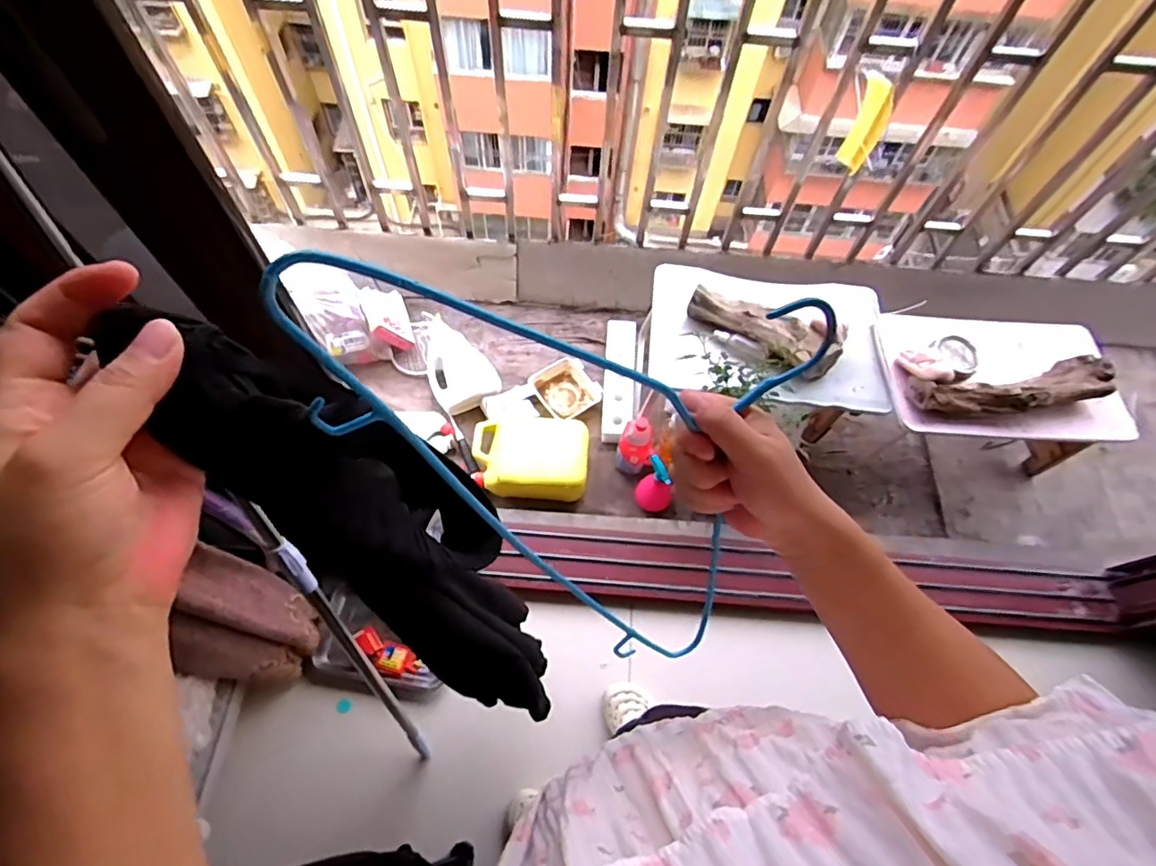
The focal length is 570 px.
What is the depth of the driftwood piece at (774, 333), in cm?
138.7
